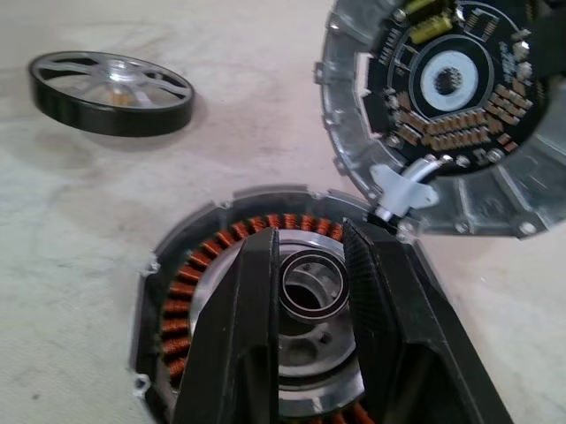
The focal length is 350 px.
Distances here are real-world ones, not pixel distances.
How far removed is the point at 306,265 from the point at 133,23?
1.023ft

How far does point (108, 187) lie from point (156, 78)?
0.10 meters

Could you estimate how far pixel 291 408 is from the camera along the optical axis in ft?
0.29

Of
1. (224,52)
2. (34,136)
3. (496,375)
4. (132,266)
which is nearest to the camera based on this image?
(496,375)

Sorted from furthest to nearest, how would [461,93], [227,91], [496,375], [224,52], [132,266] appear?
1. [224,52]
2. [227,91]
3. [132,266]
4. [496,375]
5. [461,93]

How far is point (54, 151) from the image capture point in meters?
0.19

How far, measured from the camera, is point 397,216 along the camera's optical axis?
0.12 metres

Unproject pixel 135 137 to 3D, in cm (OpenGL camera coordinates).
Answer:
(-7.4, 3.9, -18.2)

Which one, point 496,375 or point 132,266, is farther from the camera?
point 132,266

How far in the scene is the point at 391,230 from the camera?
0.392 feet

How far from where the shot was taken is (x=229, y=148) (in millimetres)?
194

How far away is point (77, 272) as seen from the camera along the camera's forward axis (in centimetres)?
13.7

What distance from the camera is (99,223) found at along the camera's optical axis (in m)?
0.15

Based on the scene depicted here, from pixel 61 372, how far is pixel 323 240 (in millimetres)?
94

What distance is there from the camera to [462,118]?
9.9 cm

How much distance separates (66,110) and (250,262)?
0.488ft

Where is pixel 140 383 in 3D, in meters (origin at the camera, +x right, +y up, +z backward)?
(-0.037, -0.047, -0.094)

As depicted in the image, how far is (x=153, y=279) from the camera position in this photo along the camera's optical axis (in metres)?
0.11

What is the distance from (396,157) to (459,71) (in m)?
0.03

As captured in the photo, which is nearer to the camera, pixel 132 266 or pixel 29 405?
pixel 29 405

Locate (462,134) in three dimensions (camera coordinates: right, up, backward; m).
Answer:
(0.054, 0.022, -0.100)

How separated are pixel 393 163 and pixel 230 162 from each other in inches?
3.74

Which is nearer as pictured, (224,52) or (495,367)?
(495,367)
